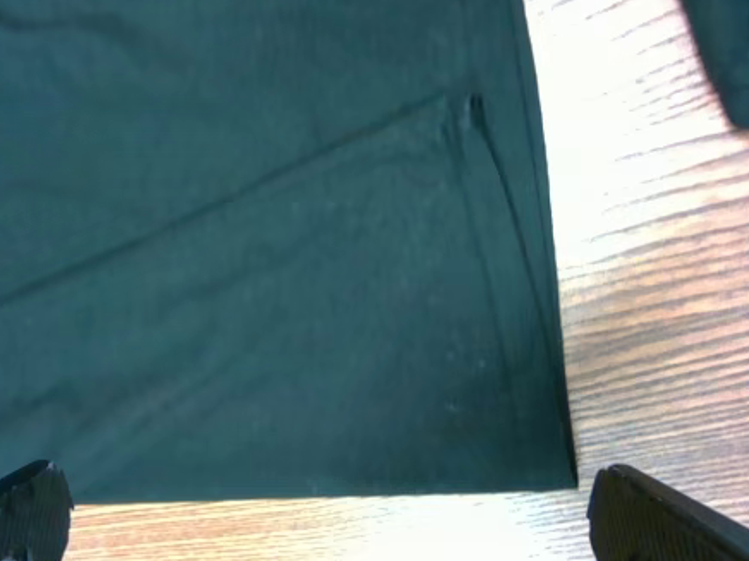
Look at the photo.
Carrying the black cloth at (170,263) to the dark cloth at (739,40) means a horizontal move to the right in the frame.
The way the dark cloth at (739,40) must go, vertically in the frame, to land at the black cloth at (170,263) is down.
the dark cloth at (739,40) is the destination; in depth from the camera, the black cloth at (170,263) goes closer
